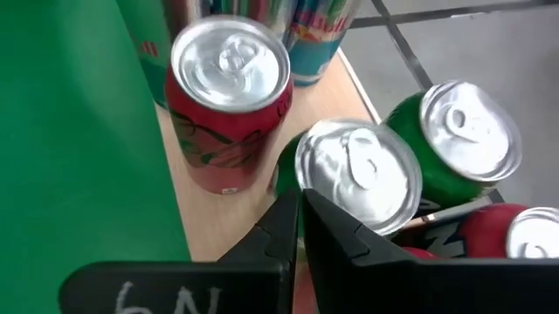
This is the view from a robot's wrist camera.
The red can at (230, 84) width in centimeters? Round it. -> 6 centimetres.
